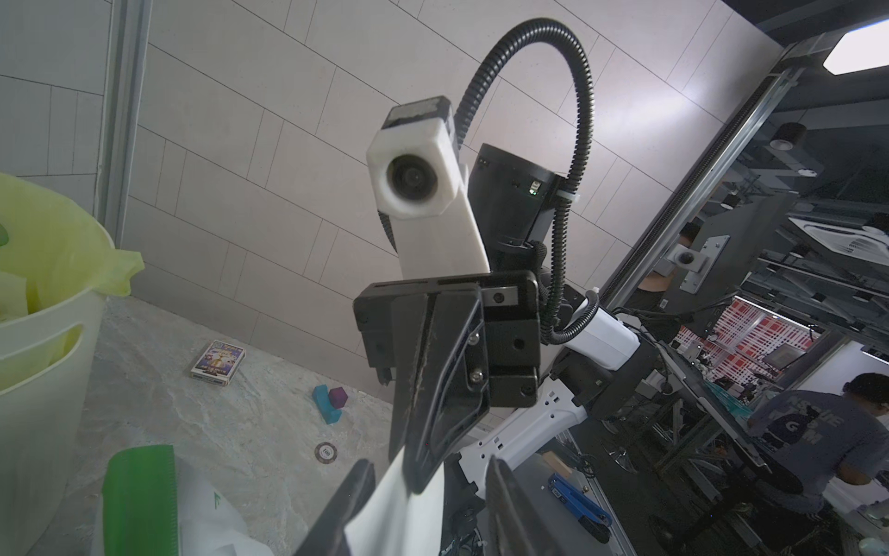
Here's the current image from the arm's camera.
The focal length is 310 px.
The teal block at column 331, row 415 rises 1.8 centimeters from the tabletop.
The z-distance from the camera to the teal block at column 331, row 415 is 60.3 centimeters.
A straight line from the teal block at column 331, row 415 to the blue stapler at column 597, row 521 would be 63.3 centimeters long.
